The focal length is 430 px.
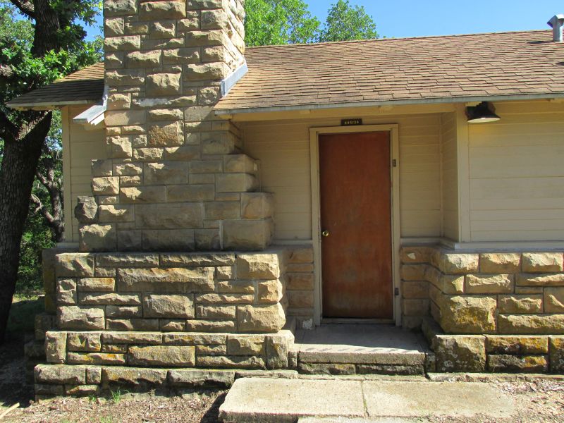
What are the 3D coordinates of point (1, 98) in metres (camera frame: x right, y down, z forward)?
(-4.29, -1.73, 6.63)

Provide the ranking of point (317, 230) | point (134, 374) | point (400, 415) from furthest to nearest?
point (317, 230) → point (134, 374) → point (400, 415)

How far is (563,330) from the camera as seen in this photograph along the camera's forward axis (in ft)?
14.4

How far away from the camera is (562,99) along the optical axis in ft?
14.2

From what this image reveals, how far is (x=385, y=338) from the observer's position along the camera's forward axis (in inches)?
193

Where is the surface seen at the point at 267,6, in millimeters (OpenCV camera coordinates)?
(-693, -9814, 20766)

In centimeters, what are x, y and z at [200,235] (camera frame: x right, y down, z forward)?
(-88, 26, 470)

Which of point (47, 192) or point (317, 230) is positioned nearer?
point (317, 230)

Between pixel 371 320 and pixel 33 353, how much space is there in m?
4.15

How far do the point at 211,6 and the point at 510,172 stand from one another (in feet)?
12.0

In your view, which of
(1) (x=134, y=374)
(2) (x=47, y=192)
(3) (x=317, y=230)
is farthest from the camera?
(2) (x=47, y=192)

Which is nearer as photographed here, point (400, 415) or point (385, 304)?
point (400, 415)

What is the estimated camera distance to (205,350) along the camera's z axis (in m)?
4.56

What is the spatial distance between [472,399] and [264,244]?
247 centimetres

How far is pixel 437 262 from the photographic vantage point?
4.77 metres

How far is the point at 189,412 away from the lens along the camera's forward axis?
4312 mm

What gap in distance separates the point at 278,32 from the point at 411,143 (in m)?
17.7

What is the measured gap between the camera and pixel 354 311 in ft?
17.9

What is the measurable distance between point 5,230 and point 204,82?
4.15 metres

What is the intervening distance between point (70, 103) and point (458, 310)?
4.87 metres

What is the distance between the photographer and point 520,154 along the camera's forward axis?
455cm

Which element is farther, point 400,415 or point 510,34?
point 510,34

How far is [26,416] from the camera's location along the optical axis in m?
4.50
